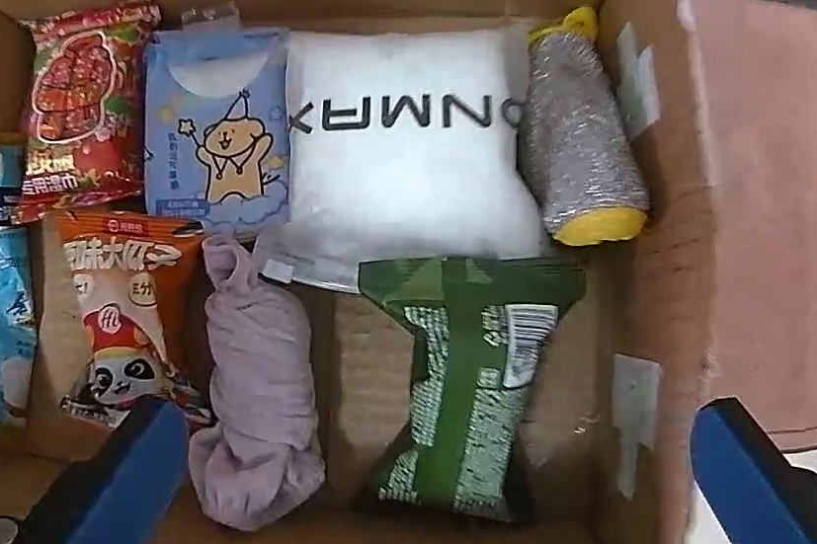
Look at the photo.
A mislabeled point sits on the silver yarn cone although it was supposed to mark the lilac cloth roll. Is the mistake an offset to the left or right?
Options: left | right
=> right
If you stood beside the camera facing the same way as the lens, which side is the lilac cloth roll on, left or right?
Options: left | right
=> left
